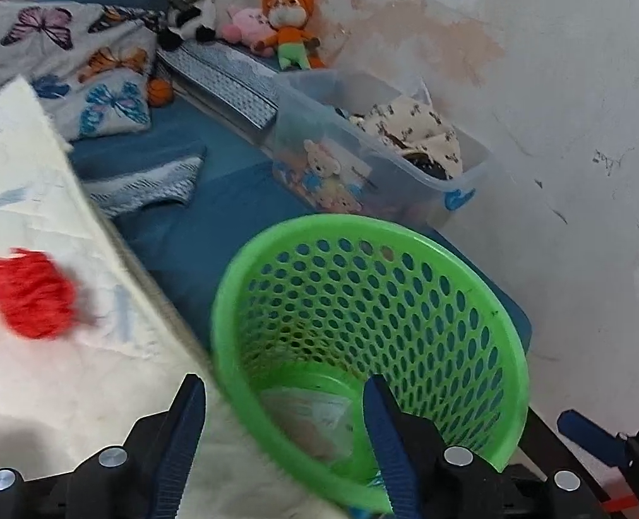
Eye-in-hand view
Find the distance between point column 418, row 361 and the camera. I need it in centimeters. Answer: 43.1 centimeters
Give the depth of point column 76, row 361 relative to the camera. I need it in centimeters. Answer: 20.5 centimeters
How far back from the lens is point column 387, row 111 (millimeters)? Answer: 748 millimeters
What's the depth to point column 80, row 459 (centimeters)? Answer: 16.7 centimeters
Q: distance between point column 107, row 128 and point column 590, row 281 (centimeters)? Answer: 124.0 centimeters
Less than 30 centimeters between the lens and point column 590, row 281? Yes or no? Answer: no
